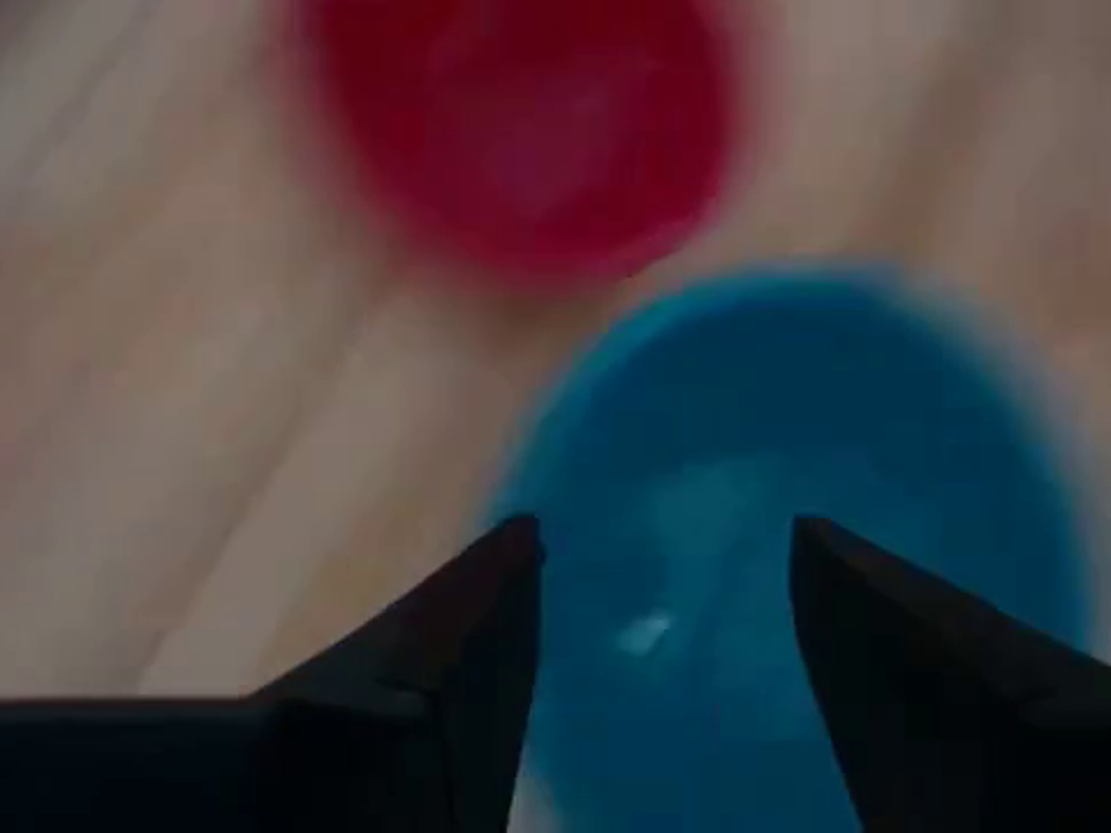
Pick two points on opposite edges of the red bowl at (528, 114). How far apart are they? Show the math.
Physical size ≈ 10.2 cm
Edge pixels: (346, 143), (727, 143)
Size in pixels = 727 - 346 = 381 px
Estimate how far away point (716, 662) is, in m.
0.233
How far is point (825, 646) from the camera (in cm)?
9.2
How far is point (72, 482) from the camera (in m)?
0.201
